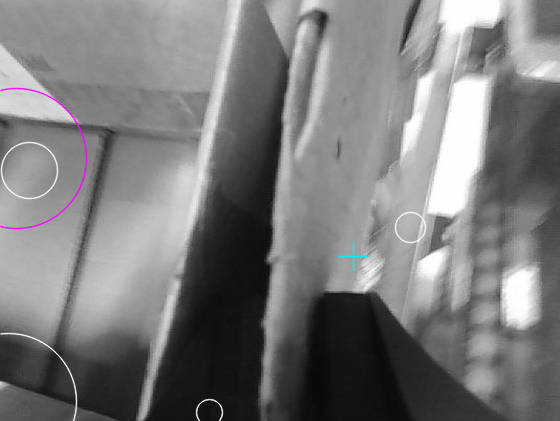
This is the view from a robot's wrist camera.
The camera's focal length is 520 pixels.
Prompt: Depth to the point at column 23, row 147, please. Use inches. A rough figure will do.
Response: 12

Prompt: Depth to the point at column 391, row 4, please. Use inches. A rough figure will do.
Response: 6

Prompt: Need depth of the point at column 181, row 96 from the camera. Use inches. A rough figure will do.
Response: 9

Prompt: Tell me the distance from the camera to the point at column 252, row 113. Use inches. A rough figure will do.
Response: 5

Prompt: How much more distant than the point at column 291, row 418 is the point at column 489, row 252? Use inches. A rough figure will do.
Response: 16

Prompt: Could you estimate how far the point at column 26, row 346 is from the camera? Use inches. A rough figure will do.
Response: 11

